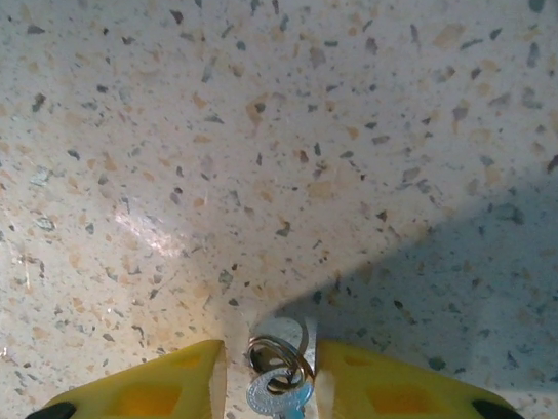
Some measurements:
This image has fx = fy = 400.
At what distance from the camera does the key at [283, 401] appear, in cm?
approximately 9.6 centimeters
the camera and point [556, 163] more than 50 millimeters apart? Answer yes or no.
yes
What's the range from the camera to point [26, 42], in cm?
approximately 8.0 centimeters
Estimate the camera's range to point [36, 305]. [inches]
approximately 3.9 inches
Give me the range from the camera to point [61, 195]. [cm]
approximately 8.9 centimeters
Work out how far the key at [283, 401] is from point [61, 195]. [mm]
approximately 71 millimeters
